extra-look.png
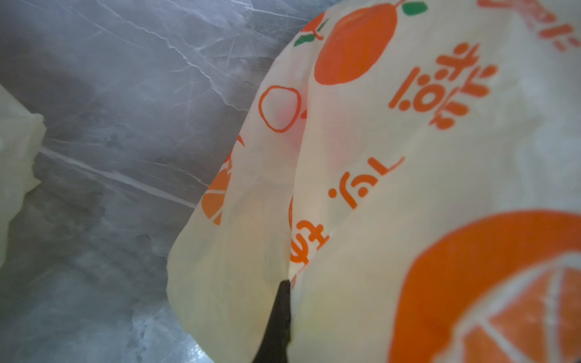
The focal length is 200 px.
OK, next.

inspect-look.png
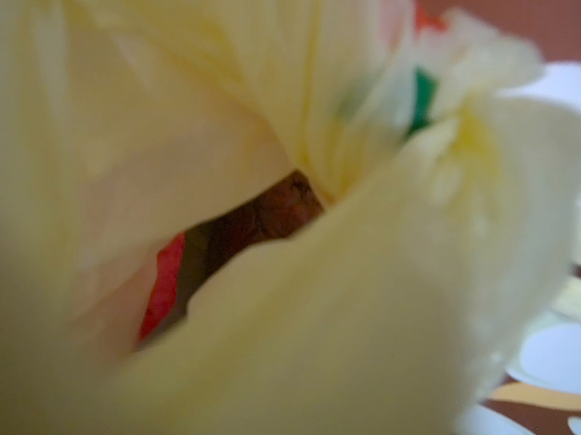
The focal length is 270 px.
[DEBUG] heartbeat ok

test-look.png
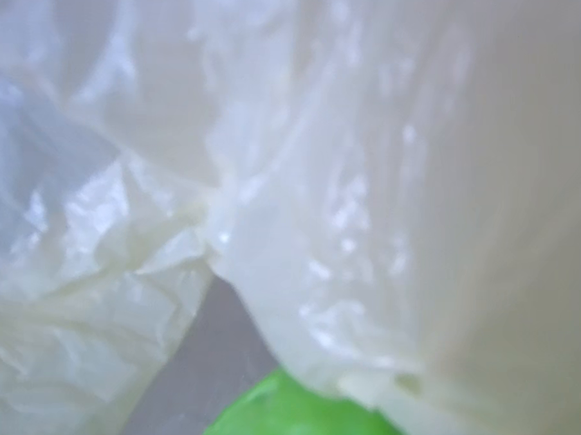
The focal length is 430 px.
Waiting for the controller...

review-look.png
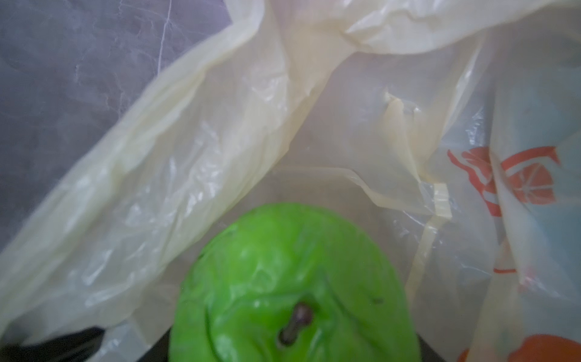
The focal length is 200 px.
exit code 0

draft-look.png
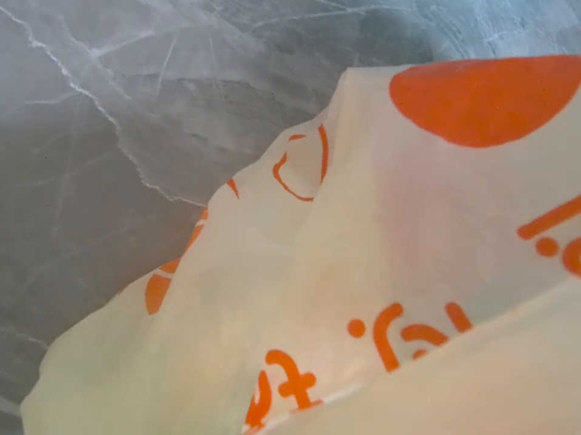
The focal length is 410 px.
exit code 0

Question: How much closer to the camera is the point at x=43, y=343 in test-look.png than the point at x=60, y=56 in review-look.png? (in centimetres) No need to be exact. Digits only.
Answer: 9

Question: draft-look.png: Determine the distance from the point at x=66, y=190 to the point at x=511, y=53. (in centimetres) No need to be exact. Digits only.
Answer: 32

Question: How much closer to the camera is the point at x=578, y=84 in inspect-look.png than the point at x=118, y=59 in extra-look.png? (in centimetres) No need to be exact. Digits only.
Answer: 6

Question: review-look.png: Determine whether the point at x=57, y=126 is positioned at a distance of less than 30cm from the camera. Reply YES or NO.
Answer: YES

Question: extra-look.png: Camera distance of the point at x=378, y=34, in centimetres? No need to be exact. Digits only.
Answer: 9

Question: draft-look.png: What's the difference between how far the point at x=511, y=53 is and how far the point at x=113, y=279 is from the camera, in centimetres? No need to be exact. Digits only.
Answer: 18

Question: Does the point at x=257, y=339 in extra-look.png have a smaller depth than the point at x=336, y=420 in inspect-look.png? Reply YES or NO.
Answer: NO

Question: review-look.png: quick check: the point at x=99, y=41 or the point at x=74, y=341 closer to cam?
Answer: point at x=74, y=341

